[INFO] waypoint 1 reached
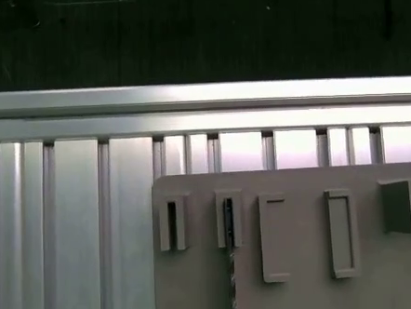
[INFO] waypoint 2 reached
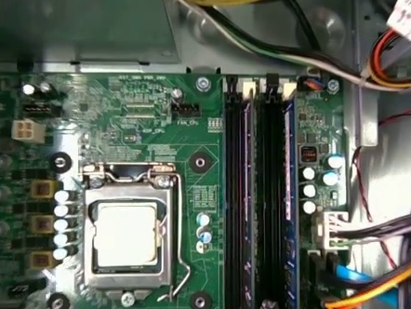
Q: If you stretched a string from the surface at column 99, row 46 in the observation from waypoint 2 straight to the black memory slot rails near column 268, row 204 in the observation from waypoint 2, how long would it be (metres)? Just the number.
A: 0.120
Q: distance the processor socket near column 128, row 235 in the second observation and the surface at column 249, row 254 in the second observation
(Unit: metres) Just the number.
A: 0.064
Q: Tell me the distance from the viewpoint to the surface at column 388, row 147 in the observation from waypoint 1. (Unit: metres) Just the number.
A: 0.258
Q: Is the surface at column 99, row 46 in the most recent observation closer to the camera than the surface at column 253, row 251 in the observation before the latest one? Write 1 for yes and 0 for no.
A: 1
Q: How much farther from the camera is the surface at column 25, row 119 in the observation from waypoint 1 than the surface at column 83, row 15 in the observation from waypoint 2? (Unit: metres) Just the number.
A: 0.107
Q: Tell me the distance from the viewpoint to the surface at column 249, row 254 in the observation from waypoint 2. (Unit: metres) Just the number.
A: 0.188
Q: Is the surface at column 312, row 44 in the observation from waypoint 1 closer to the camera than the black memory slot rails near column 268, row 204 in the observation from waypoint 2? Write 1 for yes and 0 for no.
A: 0
